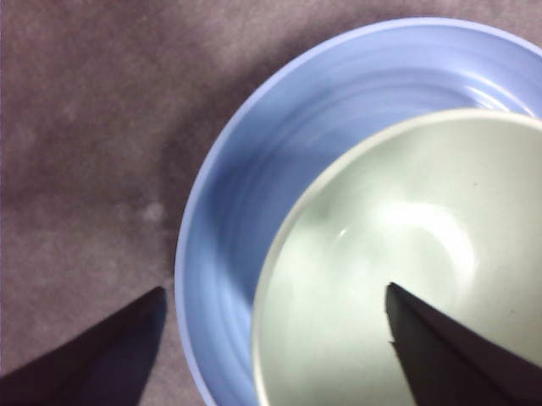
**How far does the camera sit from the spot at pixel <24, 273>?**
Around 16.0 cm.

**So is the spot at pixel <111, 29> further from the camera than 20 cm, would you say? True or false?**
False.

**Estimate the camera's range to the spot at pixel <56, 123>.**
Around 15.8 cm.

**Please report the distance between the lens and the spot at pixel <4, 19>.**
Around 15.3 cm.

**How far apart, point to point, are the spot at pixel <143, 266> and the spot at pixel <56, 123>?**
Around 6.9 cm.

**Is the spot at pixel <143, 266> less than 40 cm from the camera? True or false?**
True.

